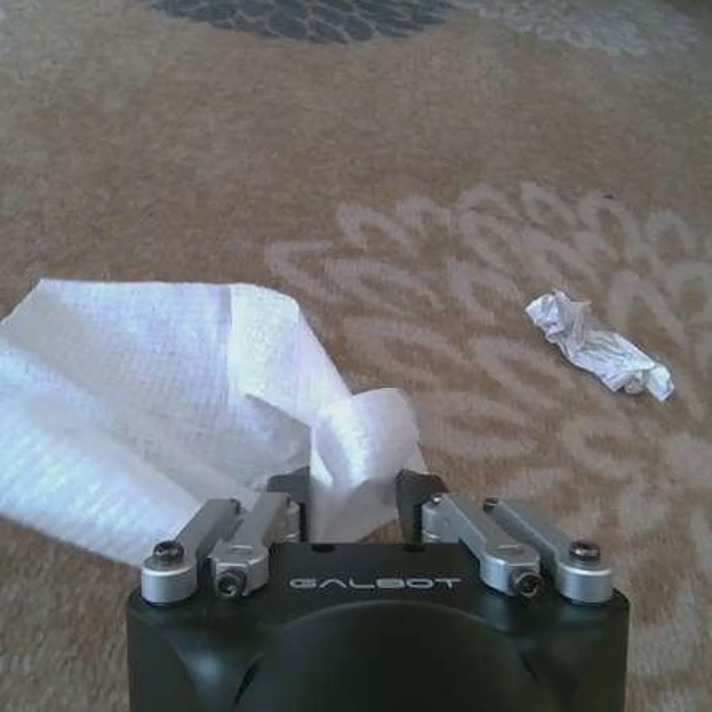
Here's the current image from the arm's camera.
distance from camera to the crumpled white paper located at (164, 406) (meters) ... 0.23
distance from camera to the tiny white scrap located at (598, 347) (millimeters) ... 301
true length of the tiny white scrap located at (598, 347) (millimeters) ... 77
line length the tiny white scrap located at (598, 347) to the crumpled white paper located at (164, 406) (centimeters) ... 21
